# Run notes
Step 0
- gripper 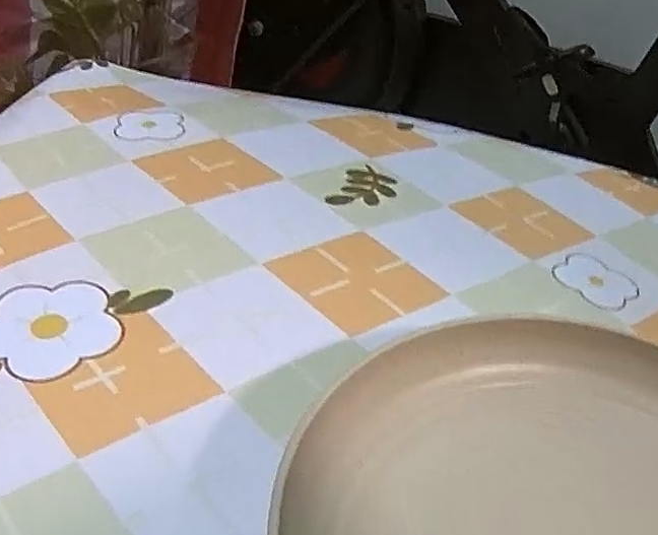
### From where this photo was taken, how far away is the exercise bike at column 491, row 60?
1070 mm

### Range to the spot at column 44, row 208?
333 mm

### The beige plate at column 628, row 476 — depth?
231 mm

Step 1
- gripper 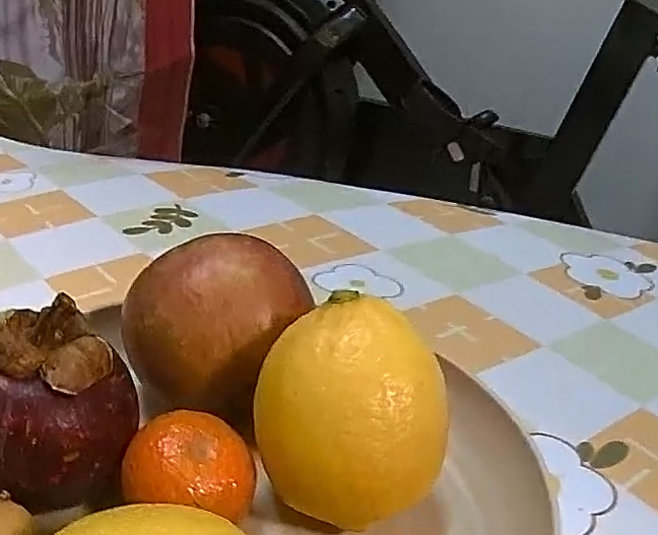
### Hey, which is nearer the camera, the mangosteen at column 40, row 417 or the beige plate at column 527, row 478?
the mangosteen

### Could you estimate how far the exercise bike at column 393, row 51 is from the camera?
1123 mm

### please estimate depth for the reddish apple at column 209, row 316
233 mm

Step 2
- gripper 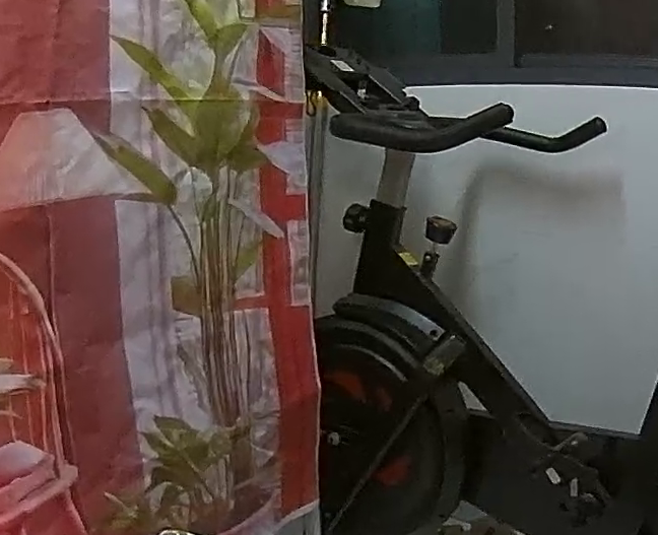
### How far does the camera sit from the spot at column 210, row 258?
1169 mm

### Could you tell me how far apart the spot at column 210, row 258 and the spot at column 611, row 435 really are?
703 mm

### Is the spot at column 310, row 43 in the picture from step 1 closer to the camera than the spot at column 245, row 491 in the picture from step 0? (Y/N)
N

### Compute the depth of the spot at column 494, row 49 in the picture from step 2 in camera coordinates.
1660 mm

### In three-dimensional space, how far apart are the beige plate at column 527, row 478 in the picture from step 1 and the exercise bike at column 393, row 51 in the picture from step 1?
984 mm

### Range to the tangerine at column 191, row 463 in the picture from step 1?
196 mm

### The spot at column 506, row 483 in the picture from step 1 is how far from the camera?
228 mm

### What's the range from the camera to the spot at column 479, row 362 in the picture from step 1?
324 mm

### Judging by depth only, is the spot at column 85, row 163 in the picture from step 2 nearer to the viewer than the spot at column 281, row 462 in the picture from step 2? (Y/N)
Y

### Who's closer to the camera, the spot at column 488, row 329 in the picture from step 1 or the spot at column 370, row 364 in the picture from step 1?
the spot at column 370, row 364 in the picture from step 1

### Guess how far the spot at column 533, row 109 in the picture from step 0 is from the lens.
1062 mm

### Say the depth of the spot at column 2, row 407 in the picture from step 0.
233 mm

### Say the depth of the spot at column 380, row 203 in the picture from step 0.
369 mm

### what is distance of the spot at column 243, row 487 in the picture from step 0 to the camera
218 mm

